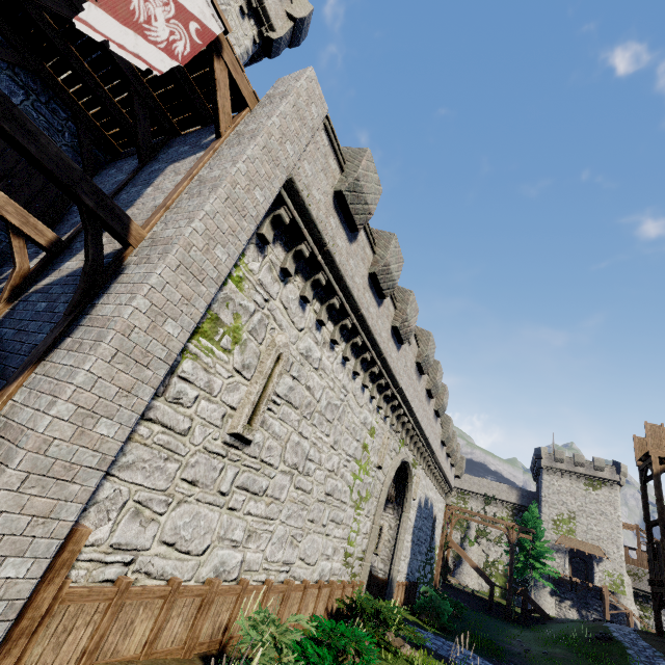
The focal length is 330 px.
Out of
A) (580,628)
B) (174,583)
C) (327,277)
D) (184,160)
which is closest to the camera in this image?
(174,583)

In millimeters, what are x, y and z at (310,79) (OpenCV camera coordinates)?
(-494, -5597, 7355)

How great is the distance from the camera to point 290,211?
23.6 feet

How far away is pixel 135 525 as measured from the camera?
503cm

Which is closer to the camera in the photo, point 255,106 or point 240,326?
point 240,326

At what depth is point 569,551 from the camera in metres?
48.2

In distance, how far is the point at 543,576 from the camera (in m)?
46.9

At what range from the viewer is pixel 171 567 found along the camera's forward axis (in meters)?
5.62

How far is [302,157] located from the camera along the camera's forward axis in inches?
287

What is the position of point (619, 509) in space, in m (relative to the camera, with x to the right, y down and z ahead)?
(41.61, 25.66, 48.16)

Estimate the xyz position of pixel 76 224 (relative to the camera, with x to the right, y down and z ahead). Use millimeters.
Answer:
(-5693, -2390, 7391)

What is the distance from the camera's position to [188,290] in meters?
5.00

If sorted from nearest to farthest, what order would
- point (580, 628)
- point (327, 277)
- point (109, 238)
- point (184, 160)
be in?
point (109, 238) → point (184, 160) → point (327, 277) → point (580, 628)

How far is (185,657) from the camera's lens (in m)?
5.68

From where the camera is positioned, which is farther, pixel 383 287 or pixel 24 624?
pixel 383 287

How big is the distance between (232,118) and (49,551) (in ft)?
26.7

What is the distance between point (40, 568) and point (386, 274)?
998 cm

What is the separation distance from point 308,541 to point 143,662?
5.10 meters

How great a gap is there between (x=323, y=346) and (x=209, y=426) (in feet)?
13.7

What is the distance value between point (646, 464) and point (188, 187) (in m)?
34.6

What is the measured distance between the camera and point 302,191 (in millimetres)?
7379

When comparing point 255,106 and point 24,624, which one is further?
point 255,106

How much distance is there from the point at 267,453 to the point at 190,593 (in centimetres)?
275
